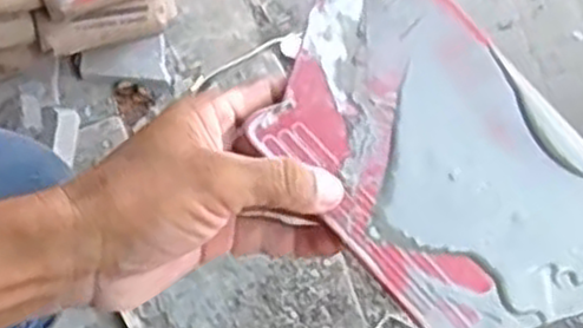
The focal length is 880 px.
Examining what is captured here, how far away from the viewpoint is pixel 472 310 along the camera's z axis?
43.1cm

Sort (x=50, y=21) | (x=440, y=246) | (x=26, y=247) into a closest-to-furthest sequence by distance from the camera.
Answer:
1. (x=26, y=247)
2. (x=440, y=246)
3. (x=50, y=21)

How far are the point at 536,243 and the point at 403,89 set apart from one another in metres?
0.102

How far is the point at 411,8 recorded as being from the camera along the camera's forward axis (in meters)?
0.464

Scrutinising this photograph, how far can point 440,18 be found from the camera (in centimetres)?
46.7

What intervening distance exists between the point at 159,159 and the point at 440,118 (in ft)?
0.498

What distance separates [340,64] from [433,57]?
5.2 centimetres

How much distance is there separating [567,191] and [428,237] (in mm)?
83

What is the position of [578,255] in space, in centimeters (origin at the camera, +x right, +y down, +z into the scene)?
(14.5, 4.6, 45.2)

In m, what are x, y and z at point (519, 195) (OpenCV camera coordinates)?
(0.116, 0.016, 0.452)

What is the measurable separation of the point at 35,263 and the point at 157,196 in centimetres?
5.9

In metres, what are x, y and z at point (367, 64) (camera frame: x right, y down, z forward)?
(0.038, -0.050, 0.446)

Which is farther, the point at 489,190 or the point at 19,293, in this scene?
the point at 489,190

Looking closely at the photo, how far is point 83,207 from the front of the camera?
37.3cm

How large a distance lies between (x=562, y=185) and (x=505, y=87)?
0.058 metres

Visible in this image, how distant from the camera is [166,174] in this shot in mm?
377

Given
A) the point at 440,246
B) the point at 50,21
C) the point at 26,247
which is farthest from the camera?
the point at 50,21

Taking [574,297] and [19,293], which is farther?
[574,297]

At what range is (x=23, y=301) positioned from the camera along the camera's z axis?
0.374 metres

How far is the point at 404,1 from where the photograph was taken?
0.464 metres

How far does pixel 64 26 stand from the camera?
2366 mm

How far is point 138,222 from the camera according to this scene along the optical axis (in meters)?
0.376
